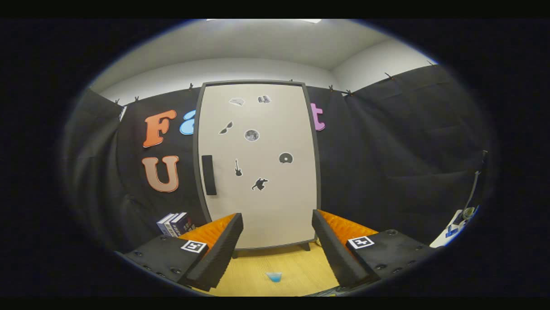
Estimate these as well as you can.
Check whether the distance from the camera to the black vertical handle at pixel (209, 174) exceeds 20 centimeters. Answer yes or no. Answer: Yes
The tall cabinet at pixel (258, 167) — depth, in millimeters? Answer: 438 millimeters.
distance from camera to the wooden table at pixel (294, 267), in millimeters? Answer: Around 426 millimeters.
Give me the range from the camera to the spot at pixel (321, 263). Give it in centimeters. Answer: The spot at pixel (321, 263) sits about 42.6 centimeters away.
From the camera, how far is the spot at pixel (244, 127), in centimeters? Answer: Roughly 43.6 centimeters.
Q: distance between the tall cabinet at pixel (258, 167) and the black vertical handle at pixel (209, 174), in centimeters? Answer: The distance is about 14.6 centimeters.
